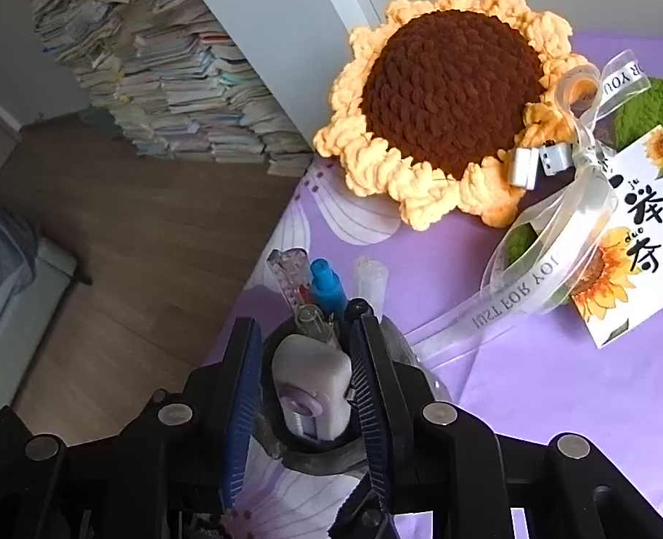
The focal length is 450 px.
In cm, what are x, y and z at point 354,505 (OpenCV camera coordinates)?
(0.9, 8.5, 14.4)

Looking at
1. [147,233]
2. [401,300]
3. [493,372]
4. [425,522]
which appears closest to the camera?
[425,522]

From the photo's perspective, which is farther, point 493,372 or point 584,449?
point 493,372

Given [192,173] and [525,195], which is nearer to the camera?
[525,195]

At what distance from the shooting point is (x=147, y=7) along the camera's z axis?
829 mm

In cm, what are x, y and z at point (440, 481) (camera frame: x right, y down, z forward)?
(2.0, 3.9, 7.3)

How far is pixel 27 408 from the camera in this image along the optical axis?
3.984ft

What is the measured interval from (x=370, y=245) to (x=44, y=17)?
131.8 centimetres

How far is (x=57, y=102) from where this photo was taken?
7.509 ft

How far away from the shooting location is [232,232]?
1.198 meters

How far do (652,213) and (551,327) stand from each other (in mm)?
88

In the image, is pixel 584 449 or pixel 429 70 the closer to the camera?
pixel 584 449

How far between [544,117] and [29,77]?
292.1 centimetres

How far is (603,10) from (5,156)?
3988mm

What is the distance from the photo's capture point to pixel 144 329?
45.82 inches

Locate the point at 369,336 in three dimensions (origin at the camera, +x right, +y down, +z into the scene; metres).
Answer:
(0.010, 0.017, 0.113)

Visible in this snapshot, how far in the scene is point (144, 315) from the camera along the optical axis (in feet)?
3.901

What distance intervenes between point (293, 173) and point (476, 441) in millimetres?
1166

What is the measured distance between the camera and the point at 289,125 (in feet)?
3.334

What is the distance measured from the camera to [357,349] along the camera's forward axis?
0.116 meters

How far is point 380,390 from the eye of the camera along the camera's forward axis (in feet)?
0.302

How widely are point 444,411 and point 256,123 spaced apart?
1.079 m

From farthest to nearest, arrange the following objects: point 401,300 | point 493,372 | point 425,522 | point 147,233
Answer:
point 147,233 > point 401,300 > point 493,372 > point 425,522
